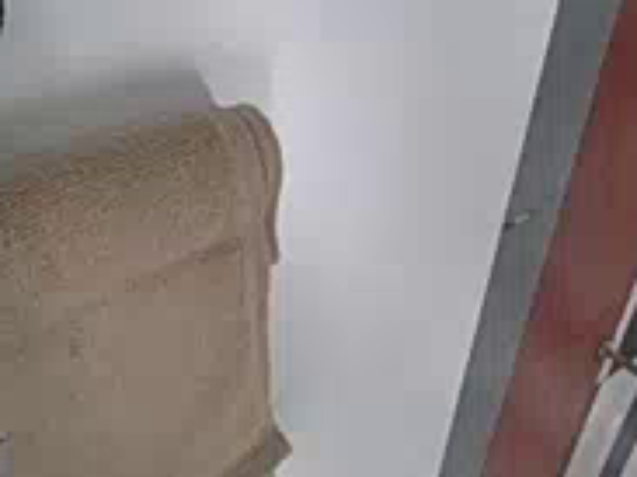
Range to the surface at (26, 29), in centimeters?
25.5cm.
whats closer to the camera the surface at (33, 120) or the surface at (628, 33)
The surface at (33, 120).
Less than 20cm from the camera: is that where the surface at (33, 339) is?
No.
